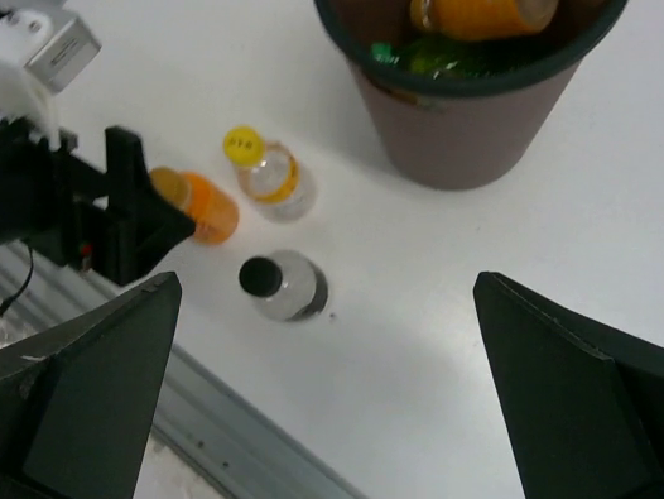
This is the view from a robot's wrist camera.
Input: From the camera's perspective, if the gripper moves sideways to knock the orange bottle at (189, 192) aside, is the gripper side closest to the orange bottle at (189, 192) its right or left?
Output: left
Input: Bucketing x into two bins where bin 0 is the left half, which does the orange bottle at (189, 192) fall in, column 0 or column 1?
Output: column 0
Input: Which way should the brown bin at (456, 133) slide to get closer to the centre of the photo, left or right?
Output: left
